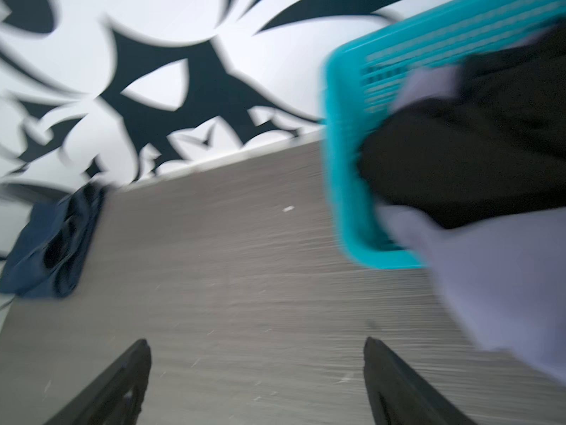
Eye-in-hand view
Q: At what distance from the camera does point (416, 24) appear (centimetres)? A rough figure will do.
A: I'd say 28cm.
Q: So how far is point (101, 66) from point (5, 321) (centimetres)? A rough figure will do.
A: My estimate is 66cm.
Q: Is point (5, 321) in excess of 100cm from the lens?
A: No.
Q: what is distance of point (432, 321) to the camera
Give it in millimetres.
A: Close to 267mm.
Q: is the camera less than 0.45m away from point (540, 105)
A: Yes.
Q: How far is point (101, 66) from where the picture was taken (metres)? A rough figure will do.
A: 0.32m.
